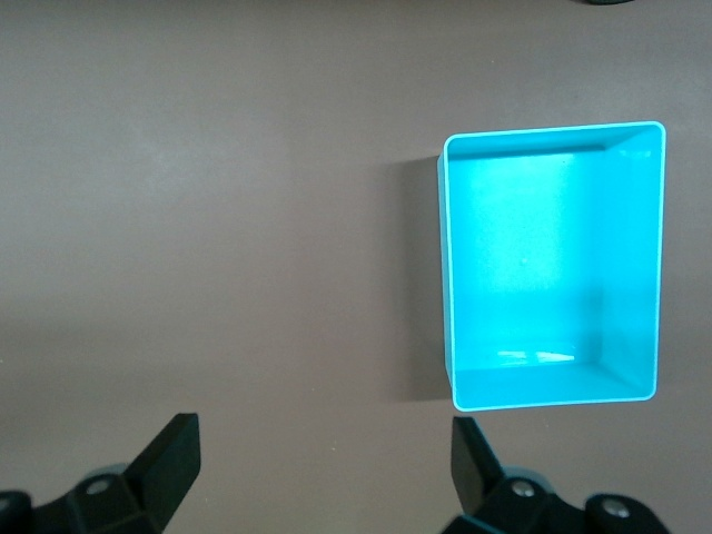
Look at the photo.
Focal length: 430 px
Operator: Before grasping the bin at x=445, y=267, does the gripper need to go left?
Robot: Nope.
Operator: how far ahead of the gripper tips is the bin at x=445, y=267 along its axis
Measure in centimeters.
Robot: 38.8 cm.
